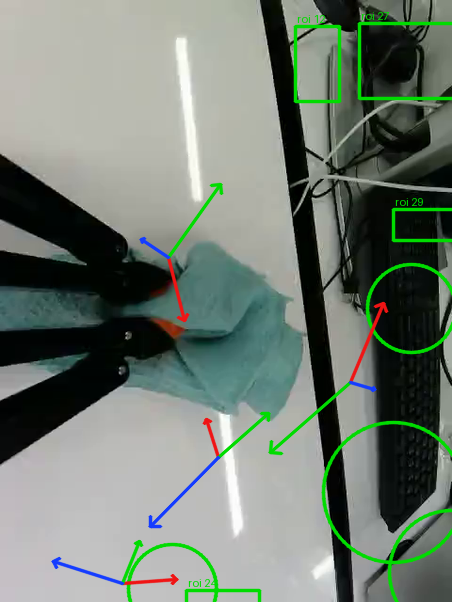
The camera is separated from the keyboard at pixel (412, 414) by 287 mm.
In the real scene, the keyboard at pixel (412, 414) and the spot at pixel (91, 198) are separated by 438 mm, point to point.
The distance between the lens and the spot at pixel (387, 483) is 289 mm.
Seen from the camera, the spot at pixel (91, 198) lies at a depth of 187 mm.
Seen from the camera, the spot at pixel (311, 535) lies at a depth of 271 mm.
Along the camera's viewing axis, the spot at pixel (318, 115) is 267 mm out.
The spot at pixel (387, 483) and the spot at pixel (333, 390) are 152 mm apart.
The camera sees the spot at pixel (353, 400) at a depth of 289 mm.
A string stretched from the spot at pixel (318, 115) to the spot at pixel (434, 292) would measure 277 mm.
